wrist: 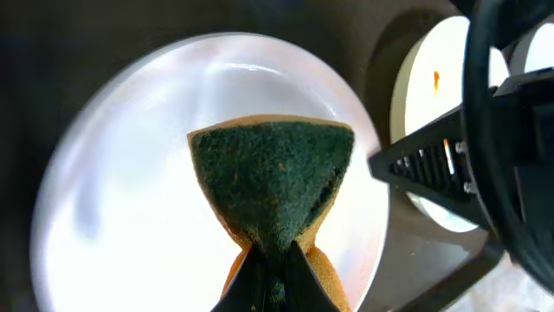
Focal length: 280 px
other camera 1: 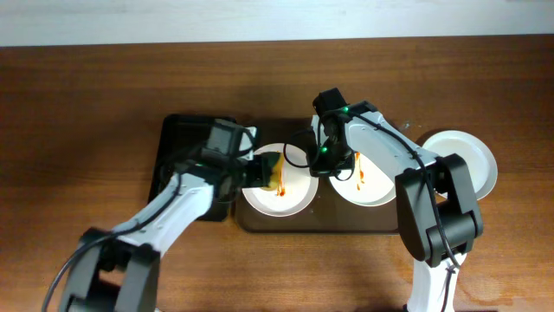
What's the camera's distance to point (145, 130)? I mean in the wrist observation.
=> ~14.2 centimetres.
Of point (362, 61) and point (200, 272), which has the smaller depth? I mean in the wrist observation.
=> Point (200, 272).
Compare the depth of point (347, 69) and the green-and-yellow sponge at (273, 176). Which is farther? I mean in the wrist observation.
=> Point (347, 69).
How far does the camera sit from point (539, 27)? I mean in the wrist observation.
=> ~33.9 centimetres.
